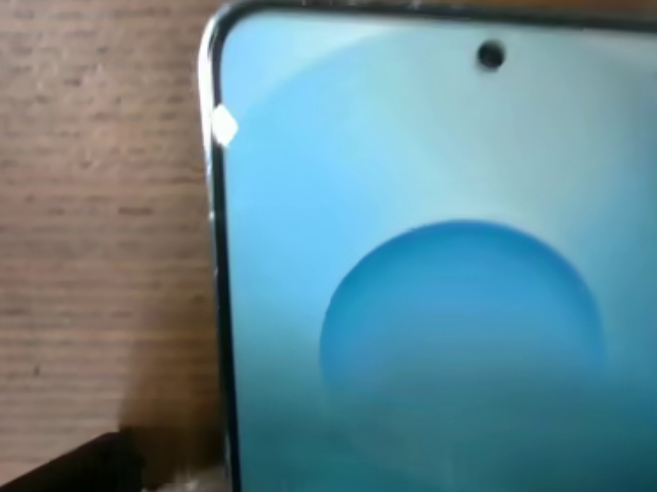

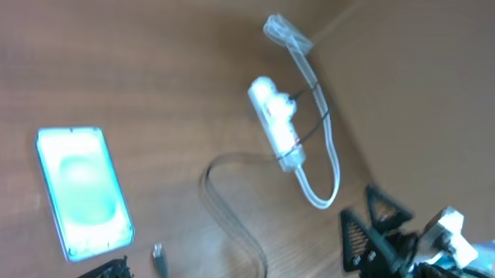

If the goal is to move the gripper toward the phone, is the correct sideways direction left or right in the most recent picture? left
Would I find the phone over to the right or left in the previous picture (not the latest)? right
